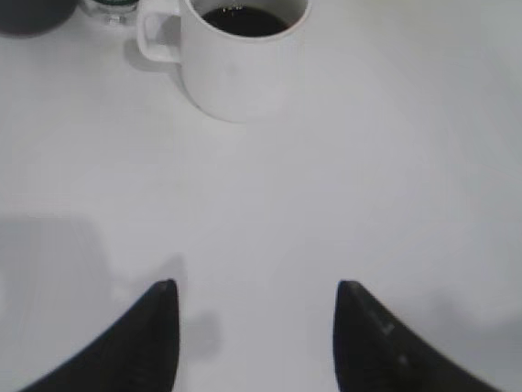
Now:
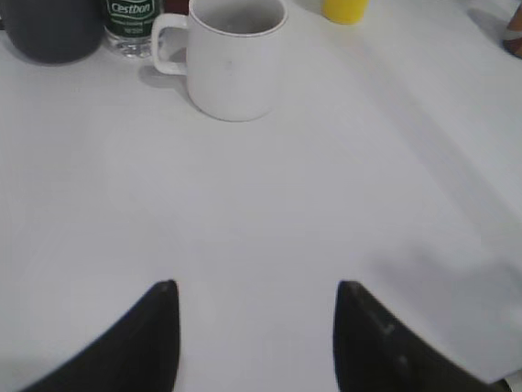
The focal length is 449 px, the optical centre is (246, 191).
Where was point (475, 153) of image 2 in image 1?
[515, 170]
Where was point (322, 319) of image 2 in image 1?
[326, 387]
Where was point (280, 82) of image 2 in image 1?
[294, 65]
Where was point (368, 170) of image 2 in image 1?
[389, 193]
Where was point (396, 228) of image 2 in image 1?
[416, 272]
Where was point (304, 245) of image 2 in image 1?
[311, 292]
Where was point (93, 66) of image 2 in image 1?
[68, 38]
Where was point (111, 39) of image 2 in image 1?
[88, 2]
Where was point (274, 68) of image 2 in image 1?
[287, 67]
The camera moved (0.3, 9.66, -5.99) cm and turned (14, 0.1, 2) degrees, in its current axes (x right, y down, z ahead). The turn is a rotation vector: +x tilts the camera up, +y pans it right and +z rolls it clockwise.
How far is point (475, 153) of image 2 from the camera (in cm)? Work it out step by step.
Match in image 1: (515, 170)
Lens distortion: small
Corrected for the turn = (515, 170) rotated by (-14, -0.1, -2) degrees = (519, 271)
Shift in y = 271 - 153 = 118 px
Pixels from centre = 271 - 191 = 80 px
Depth = (focal length × move down - pixels from centre × move ahead) / shift = (449 × 9.66 - 80 × (-5.99)) / 118 = (4337.34 - (-479.2)) / 118 = 4816.54 / 118 = 40.8 cm
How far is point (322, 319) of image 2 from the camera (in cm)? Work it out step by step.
Match in image 1: (326, 387)
Lens distortion: small
Corrected for the turn = (326, 387) rotated by (-14, -0.1, -2) degrees = (348, 533)
Shift in y = 533 - 319 = 214 px
Pixels from centre = 533 - 191 = 342 px
Depth = (focal length × move down - pixels from centre × move ahead) / shift = (449 × 9.66 - 342 × (-5.99)) / 214 = (4337.34 - (-2048.58)) / 214 = 6385.92 / 214 = 29.8 cm
